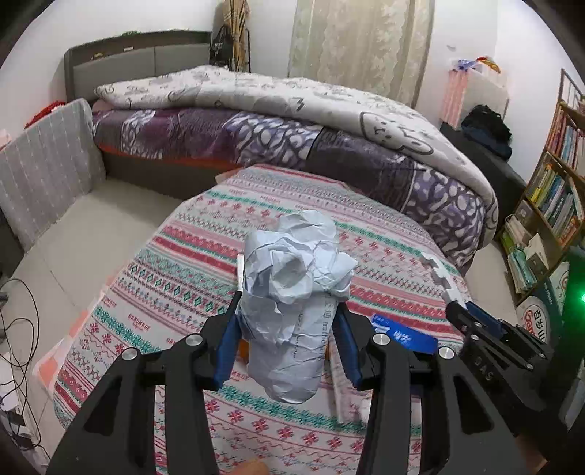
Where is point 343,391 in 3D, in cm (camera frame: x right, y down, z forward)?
(6.4, 17.5, 21.5)

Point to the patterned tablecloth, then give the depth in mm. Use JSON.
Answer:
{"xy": [176, 277], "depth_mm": 295}

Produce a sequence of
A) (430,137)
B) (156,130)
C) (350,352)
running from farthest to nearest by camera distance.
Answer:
(156,130), (430,137), (350,352)

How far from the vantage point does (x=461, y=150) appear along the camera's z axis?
128.6 cm

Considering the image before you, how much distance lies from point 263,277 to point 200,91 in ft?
2.783

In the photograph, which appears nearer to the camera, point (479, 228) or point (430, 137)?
point (479, 228)

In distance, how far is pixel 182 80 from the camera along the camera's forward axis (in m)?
1.104

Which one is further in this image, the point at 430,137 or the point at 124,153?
the point at 124,153

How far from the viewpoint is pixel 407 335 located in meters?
0.222

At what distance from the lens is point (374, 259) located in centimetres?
35.6

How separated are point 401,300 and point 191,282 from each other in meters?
0.315

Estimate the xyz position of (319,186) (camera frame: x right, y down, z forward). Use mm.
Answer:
(70, -127, 497)

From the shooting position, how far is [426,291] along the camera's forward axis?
32.4cm

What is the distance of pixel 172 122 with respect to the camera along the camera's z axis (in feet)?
2.020

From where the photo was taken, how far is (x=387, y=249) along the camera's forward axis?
0.376 m

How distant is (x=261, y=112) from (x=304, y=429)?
740 mm

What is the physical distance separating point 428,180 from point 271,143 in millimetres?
414

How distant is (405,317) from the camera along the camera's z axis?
290 millimetres
